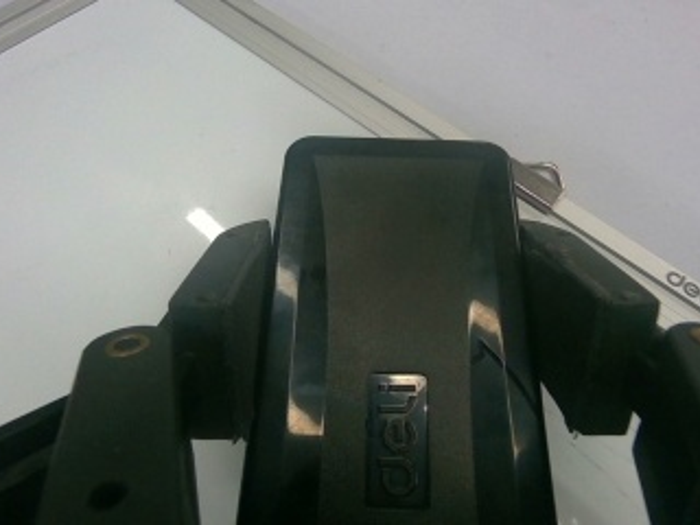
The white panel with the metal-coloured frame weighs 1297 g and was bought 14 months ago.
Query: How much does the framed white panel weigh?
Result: 1297 g
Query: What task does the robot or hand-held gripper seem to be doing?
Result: It seems to be wiping a whiteboard with an eraser.
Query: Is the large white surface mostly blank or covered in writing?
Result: The white surface is mostly blank.
Query: Of the black eraser at (392, 362) and point (320, 40), which one is farther from the camera?
Result: point (320, 40)
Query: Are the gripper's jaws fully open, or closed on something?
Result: Closed on an object
Query: If I'm looking through this camera, how far away is point (239, 123)? Report lengths in centimetres. Round it.
Result: ~14 centimeters
